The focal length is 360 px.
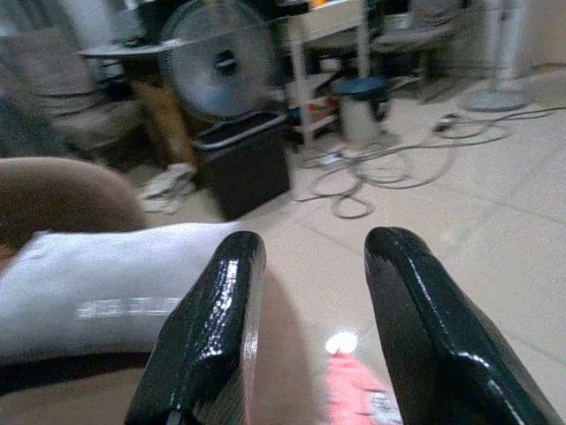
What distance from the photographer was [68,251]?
0.59 meters

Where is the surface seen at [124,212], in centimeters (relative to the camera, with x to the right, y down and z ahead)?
(-38.5, 0.2, 87.1)

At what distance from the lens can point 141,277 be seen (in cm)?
52.9

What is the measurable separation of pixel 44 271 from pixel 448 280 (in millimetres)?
642

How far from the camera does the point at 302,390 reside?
0.54 m

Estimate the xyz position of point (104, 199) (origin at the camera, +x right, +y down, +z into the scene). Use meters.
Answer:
(-0.416, -0.027, 0.839)

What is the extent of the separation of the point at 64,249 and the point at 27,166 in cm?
30.7

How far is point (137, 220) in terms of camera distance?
0.90 metres

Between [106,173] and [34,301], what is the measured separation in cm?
41.0

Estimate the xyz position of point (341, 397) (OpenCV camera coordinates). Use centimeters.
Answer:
(8.3, 27.3, 53.2)

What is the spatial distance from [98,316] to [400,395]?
20.43 inches

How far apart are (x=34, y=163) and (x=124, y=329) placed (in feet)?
1.74

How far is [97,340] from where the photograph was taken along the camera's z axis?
19.37 inches

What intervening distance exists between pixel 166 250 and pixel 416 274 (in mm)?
542

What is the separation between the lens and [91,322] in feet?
1.64

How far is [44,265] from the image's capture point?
22.65 inches

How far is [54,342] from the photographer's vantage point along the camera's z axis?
495 millimetres

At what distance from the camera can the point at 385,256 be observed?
0.283 feet
